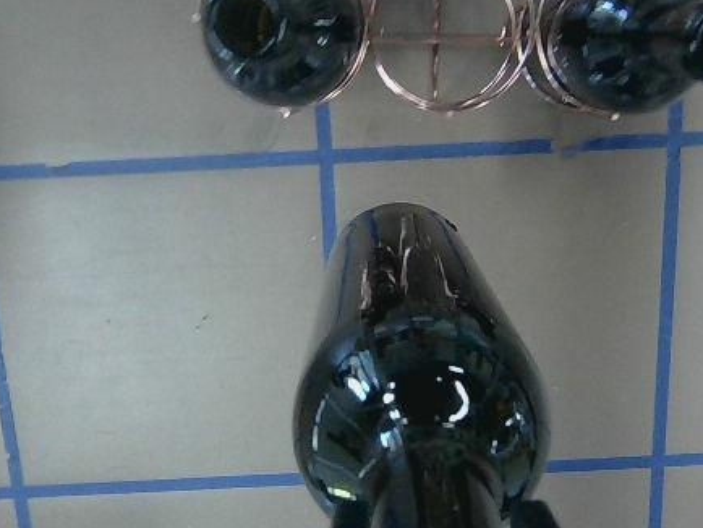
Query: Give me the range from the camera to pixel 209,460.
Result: Roughly 56.9 cm
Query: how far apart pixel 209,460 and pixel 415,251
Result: Roughly 36.5 cm
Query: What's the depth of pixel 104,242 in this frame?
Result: Roughly 53.3 cm
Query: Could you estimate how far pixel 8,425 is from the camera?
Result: Roughly 56.8 cm
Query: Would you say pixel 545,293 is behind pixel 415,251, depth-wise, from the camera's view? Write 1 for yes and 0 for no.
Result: 1
